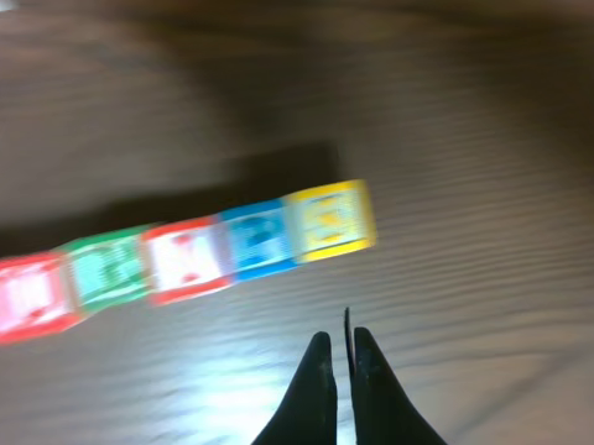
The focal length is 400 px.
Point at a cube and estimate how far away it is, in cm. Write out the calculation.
Position in the image: (258, 228)
Endpoints: (251, 205), (267, 274)
Size in pixels = sqrt((267 - 251)^2 + (274 - 205)^2) = 71 px
True size: about 2.9 cm
Distance from the camera = focal length * true size / size in pixels = 400 * 2.9 / 71 = 16.3 cm
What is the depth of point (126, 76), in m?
0.184
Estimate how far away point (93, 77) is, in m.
0.182
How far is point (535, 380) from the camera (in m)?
0.223
